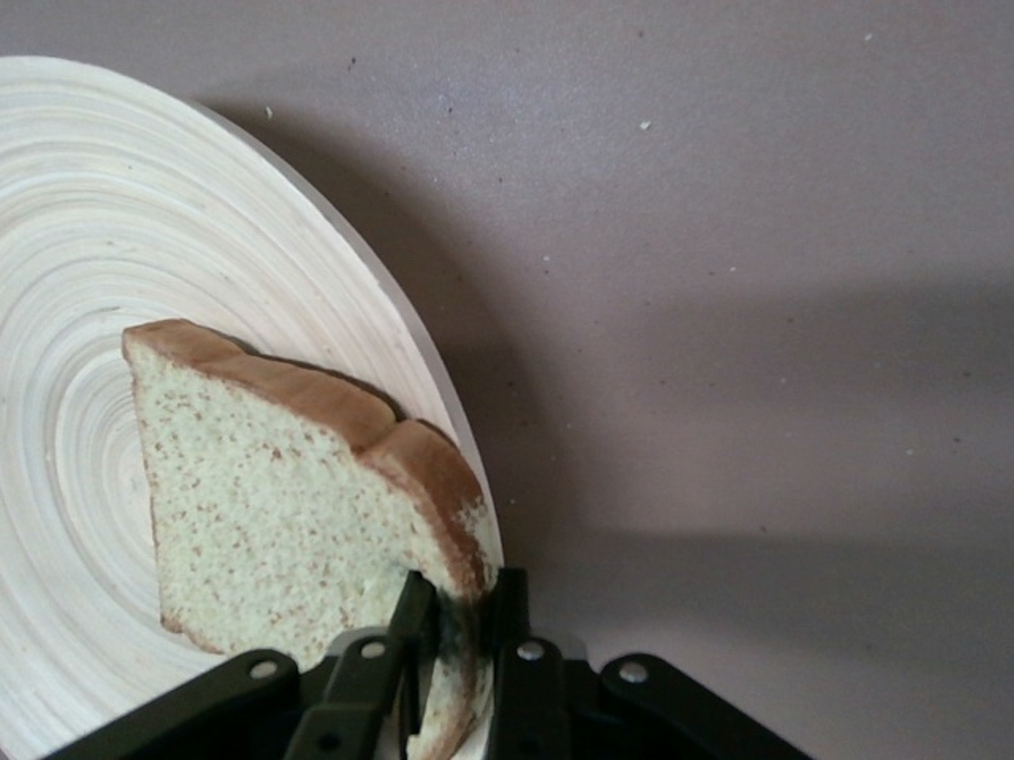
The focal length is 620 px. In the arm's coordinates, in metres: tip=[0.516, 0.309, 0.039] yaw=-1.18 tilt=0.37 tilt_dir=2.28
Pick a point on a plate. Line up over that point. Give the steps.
Plate: at (146, 212)
Where the gripper would land: (513, 546)
Gap right in the image ≈ -0.104 m
Gap up in the image ≈ 0.105 m
Image right, in the arm's axes = (cos(yaw), sin(yaw)) = (cos(-1.18), sin(-1.18)) = (0.381, -0.925)
Image up, in the arm's axes = (-sin(yaw), cos(yaw)) = (0.925, 0.381)
Move = gap right · image right + gap up · image up = -0.104 · (0.381, -0.925) + 0.105 · (0.925, 0.381) = (0.058, 0.136) m
Goal = tip + move = (0.516, 0.309) + (0.058, 0.136) = (0.574, 0.445) m
Distance to move = √(0.058² + 0.136²) = 0.148 m
Lined up to begin with (within 0.02 m)? 0.148 ≥ 0.02, so no
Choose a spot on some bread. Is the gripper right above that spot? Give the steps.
Bread: at (301, 499)
Where the gripper would land: (513, 546)
Gap right in the image ≈ -0.042 m
Gap up in the image ≈ 0.029 m
Image right, in the arm's axes = (cos(yaw), sin(yaw)) = (cos(-1.18), sin(-1.18)) = (0.381, -0.925)
Image up, in the arm's axes = (-sin(yaw), cos(yaw)) = (0.925, 0.381)
Move = gap right · image right + gap up · image up = -0.042 · (0.381, -0.925) + 0.029 · (0.925, 0.381) = (0.011, 0.050) m
Goal = tip + move = (0.516, 0.309) + (0.011, 0.050) = (0.527, 0.359) m
Distance to move = √(0.011² + 0.050²) = 0.051 m
Lined up (within 0.02 m)? 0.051 ≥ 0.02, so no
